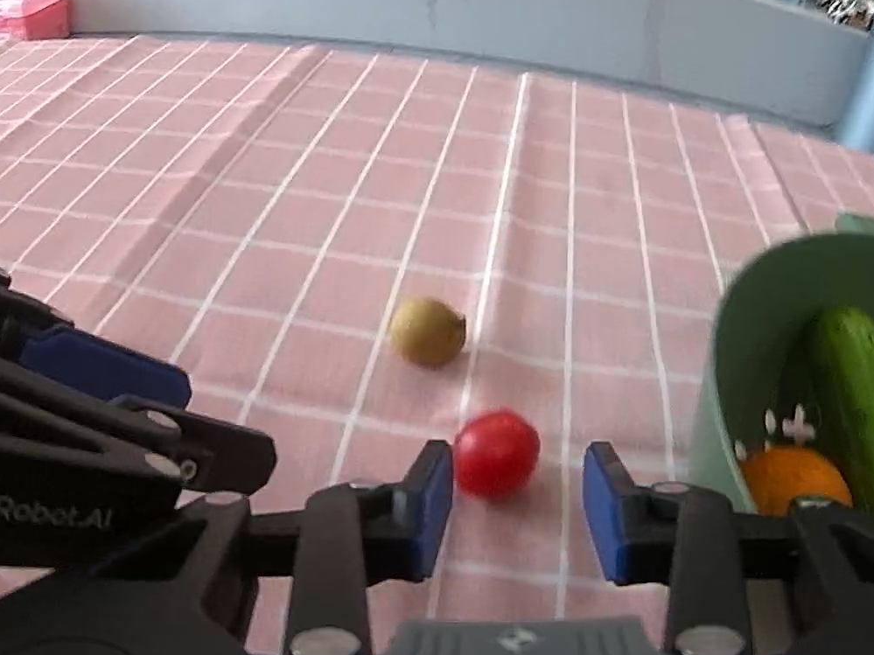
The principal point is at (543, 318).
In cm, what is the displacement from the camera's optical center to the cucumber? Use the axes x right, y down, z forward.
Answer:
10.9, 3.7, 18.1
